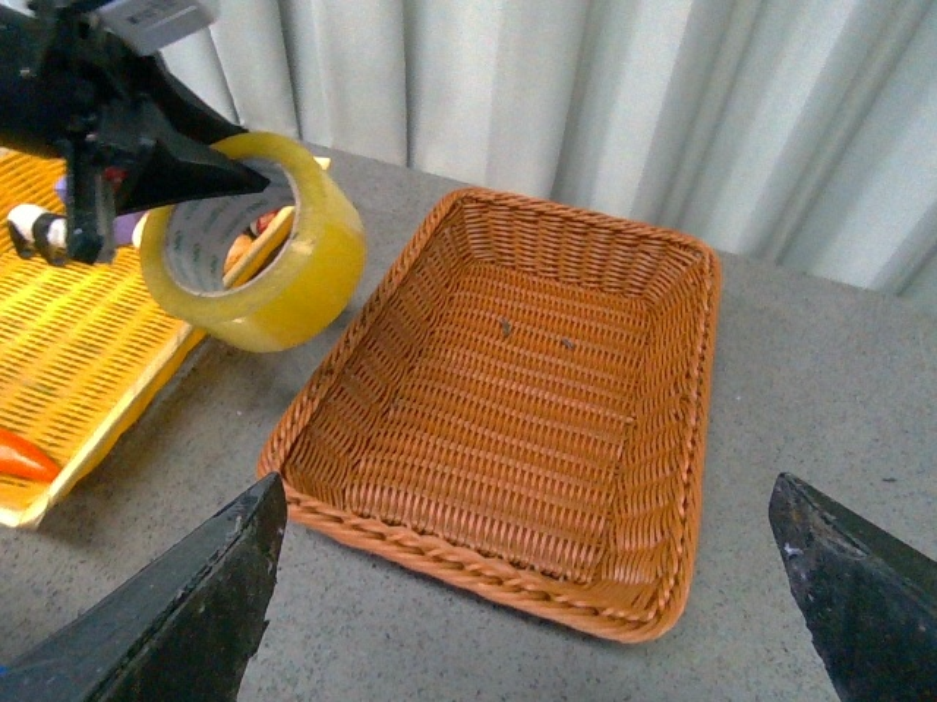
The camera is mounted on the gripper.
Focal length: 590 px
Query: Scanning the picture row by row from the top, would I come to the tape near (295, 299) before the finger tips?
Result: Yes.
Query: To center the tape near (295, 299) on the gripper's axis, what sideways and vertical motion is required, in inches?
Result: Go 3.8 in to the left and 2.0 in down.
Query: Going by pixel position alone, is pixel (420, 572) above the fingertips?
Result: No.
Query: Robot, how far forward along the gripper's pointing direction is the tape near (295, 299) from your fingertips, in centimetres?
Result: Around 19.0 cm to go.
